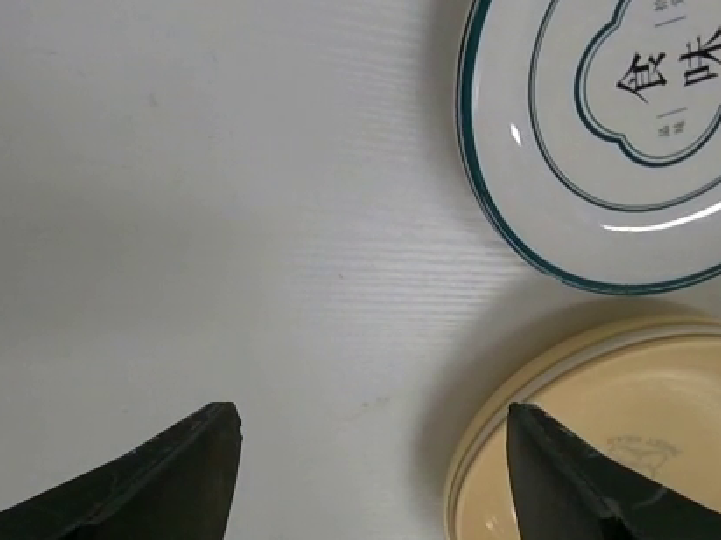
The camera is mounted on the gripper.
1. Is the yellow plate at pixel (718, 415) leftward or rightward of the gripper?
Right
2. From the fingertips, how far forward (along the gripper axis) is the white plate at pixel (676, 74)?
0.167 m
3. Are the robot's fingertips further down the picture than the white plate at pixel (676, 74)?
Yes
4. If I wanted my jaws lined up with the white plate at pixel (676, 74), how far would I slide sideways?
Right: 0.117 m
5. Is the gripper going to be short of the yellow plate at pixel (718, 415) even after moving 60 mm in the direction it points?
Yes
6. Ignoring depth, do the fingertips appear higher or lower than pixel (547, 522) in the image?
Higher
